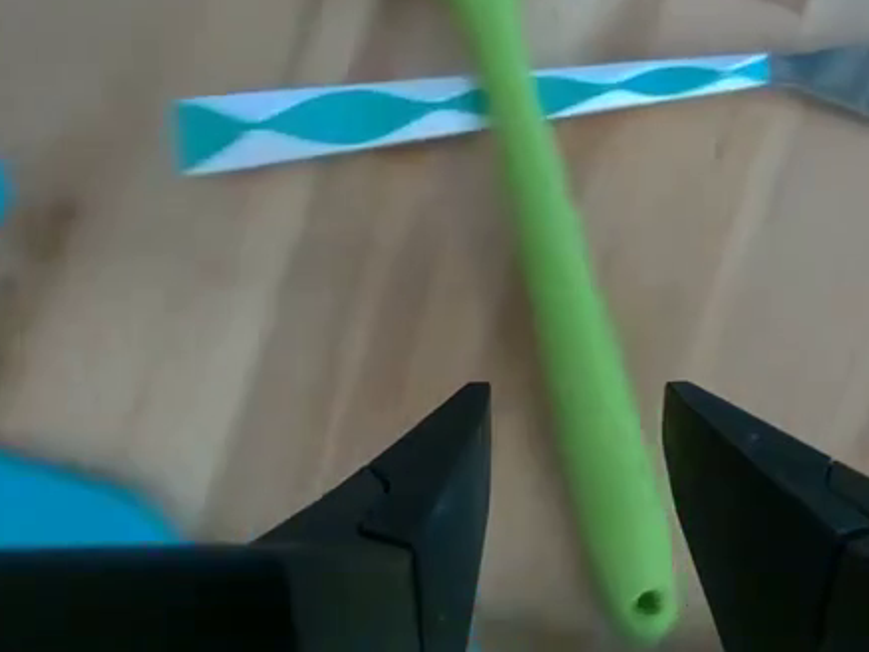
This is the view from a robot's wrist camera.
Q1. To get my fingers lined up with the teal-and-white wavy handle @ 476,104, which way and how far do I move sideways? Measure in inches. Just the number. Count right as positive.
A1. -0.8

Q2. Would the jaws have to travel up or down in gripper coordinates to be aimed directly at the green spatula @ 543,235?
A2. up

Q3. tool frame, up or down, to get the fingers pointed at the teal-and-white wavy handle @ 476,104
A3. up

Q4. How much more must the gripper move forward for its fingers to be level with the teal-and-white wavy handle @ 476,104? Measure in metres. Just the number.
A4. 0.040

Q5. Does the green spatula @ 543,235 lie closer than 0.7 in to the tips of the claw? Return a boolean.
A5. False

